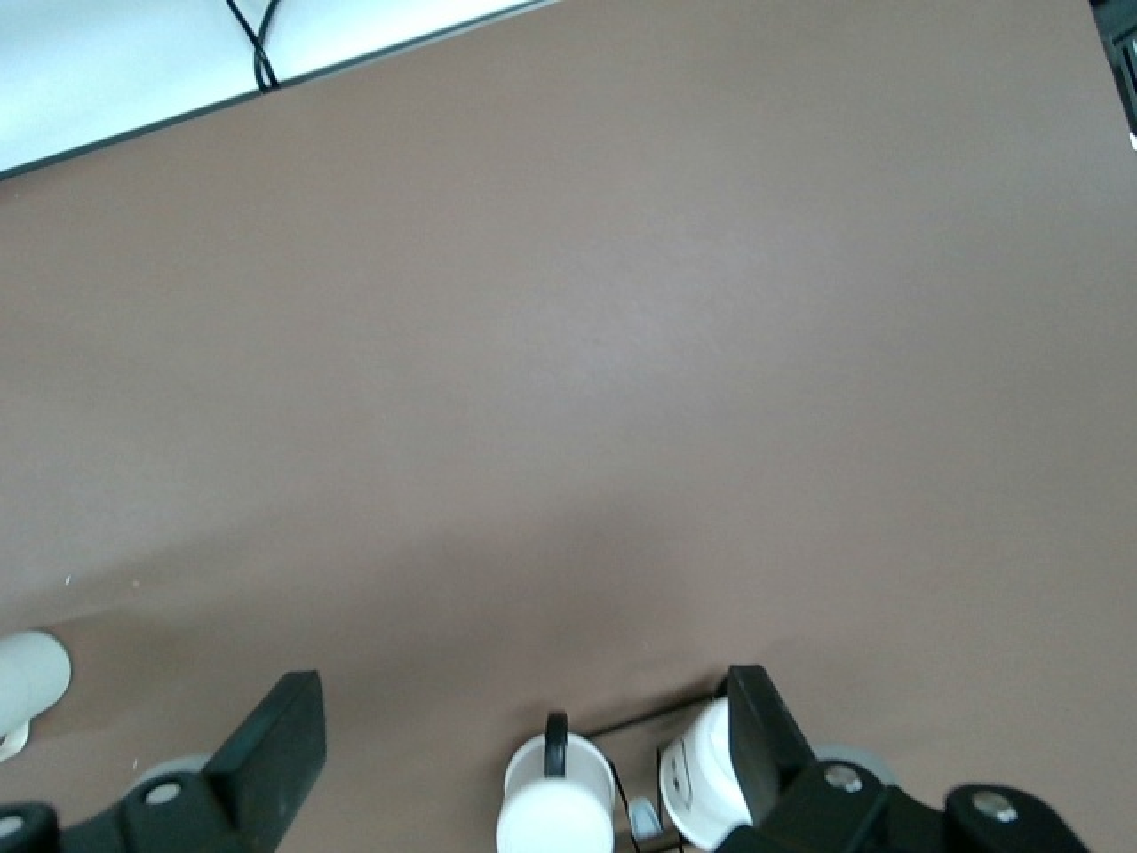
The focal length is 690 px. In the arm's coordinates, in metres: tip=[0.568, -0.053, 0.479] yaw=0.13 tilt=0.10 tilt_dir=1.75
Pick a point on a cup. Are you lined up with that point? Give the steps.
Cup: at (558, 777)
Spot straight below the gripper: (559, 487)
Error right in the image ≈ -0.001 m
Error up in the image ≈ -0.220 m
Image right, in the arm's axes = (cos(yaw), sin(yaw)) = (cos(0.13), sin(0.13)) = (0.992, 0.130)
Image up, in the arm's axes = (-sin(yaw), cos(yaw)) = (-0.130, 0.992)
Move = error right · image right + error up · image up = -0.001 · (0.992, 0.130) + (-0.220) · (-0.130, 0.992) = (0.028, -0.218) m
Target = tip + move = (0.568, -0.053) + (0.028, -0.218) = (0.596, -0.271) m
Length of the move = √(0.028² + (-0.218)²) = 0.220 m
Lined up (within 0.02 m)? 0.220 ≥ 0.02, so no
